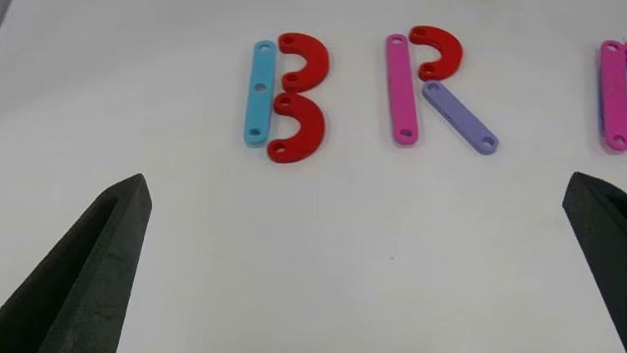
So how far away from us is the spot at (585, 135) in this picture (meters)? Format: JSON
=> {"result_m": 0.430}
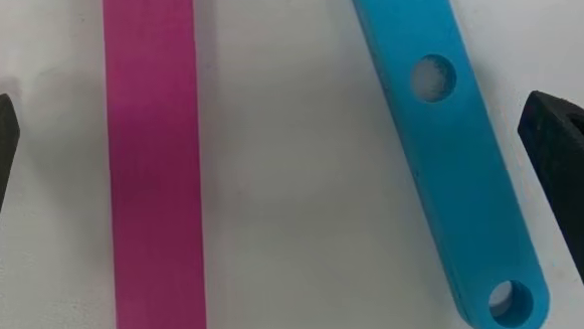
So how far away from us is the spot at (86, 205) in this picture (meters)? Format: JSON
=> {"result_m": 0.130}
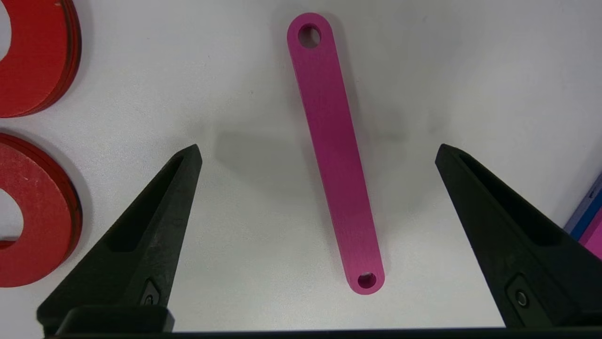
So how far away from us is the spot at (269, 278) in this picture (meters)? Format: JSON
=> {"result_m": 0.151}
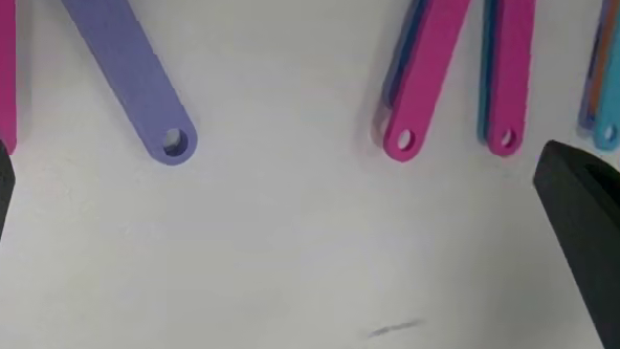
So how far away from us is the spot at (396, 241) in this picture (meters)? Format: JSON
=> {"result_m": 0.319}
